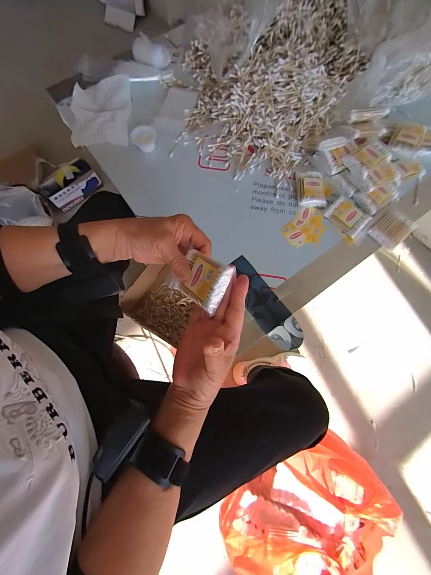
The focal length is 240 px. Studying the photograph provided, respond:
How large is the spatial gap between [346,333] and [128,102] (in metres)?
0.961

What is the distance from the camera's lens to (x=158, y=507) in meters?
0.227

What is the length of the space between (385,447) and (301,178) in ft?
2.877

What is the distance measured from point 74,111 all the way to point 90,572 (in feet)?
2.493

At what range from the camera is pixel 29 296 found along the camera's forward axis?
30.6 cm

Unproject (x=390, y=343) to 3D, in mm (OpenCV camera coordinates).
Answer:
(628, 200, 860)

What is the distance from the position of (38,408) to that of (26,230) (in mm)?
198

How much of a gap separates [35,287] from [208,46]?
63.4 centimetres

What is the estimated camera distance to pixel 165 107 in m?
0.546

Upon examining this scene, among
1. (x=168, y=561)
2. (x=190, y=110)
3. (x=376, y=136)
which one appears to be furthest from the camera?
(x=168, y=561)

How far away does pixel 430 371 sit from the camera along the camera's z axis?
840mm

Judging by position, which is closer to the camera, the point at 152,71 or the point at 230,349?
the point at 230,349

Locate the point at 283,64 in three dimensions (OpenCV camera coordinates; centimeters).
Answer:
(13.3, -43.8, 47.1)

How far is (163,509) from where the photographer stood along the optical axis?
0.755ft

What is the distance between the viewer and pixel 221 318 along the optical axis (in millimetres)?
300

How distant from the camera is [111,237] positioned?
11.58 inches

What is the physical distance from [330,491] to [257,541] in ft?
0.772

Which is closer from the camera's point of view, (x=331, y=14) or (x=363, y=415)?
(x=331, y=14)

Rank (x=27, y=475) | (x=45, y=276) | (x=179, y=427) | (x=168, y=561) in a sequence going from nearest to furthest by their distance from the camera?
(x=27, y=475)
(x=179, y=427)
(x=45, y=276)
(x=168, y=561)

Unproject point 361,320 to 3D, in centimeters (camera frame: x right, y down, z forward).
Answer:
(54.2, 12.1, 88.6)

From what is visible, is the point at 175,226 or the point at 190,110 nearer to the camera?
the point at 175,226

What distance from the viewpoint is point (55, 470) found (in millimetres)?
160

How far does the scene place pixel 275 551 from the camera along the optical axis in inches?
19.38
